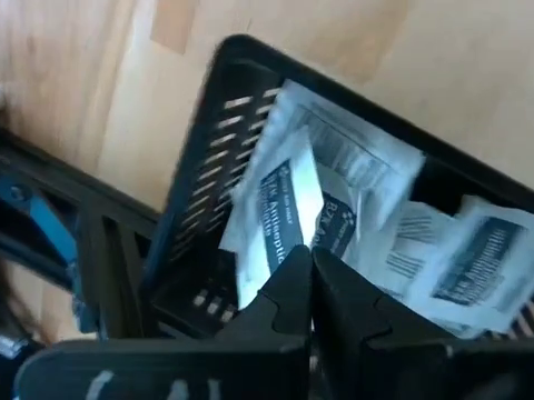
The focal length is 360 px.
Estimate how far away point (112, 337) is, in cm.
13.1
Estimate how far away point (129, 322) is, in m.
0.14
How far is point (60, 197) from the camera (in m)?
0.18
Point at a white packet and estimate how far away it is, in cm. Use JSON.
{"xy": [473, 288], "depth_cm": 14.5}
